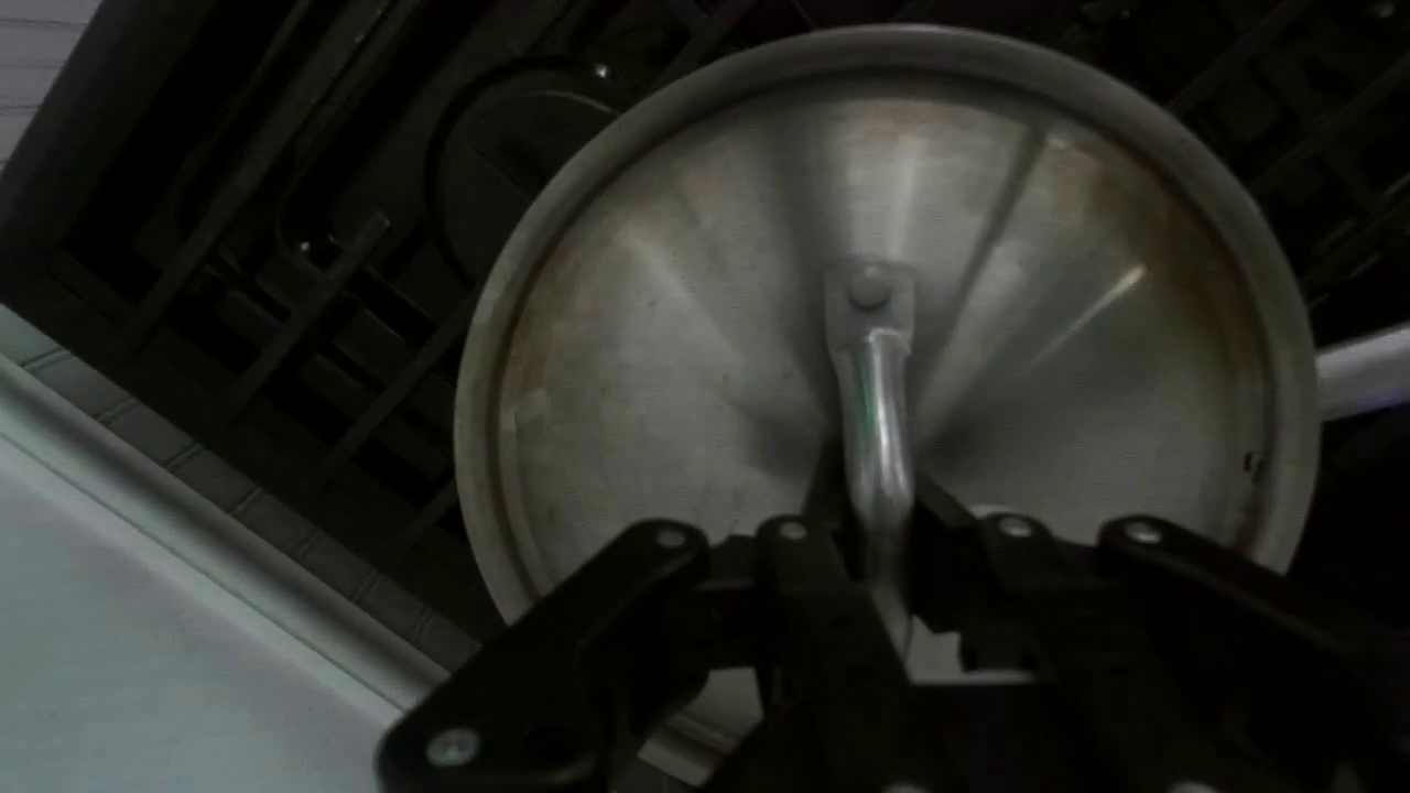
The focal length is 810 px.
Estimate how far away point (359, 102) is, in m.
0.371
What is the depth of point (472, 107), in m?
0.373
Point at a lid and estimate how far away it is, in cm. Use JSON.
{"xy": [928, 150], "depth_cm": 16.2}
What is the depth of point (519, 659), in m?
0.096
